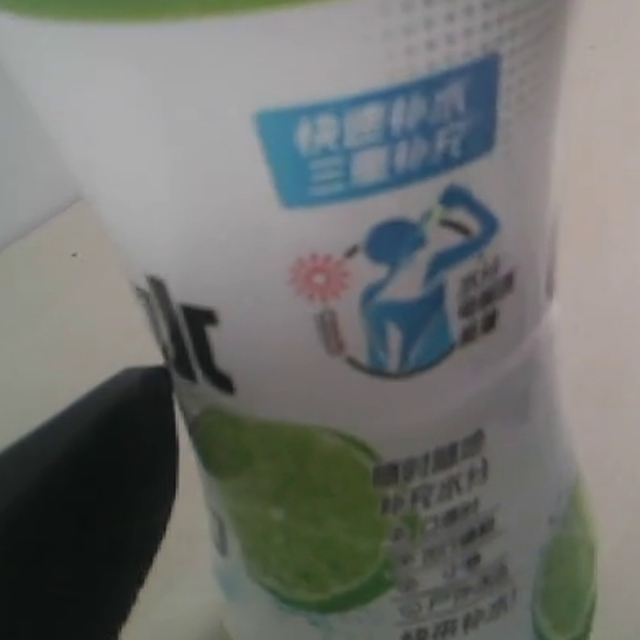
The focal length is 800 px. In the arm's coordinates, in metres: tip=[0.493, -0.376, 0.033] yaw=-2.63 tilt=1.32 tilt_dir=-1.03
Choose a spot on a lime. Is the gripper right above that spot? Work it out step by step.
Lime: at (304, 511)
Where the gripper would land: below the picture
Error right in the picture ≈ -0.019 m
Error up in the picture ≈ -0.014 m, ignoring height (the point only appears above the landing spot because of the viewpoint)
Picture right, in the arm's axes = (cos(yaw), sin(yaw)) = (cos(-2.63), sin(-2.63)) = (-0.872, -0.490)
Picture up, in the arm's axes = (-sin(yaw), cos(yaw)) = (0.490, -0.872)
Move = error right × picture right + error up × picture up = -0.019 × (-0.872, -0.490) + (-0.014) × (0.490, -0.872) = (0.010, 0.022) m
Goal = tip + move = (0.493, -0.376) + (0.010, 0.022) = (0.503, -0.354) m
Length of the move = √(0.010² + 0.022²) = 0.024 m
Lined up (within 0.02 m)? 0.024 ≥ 0.02, so no
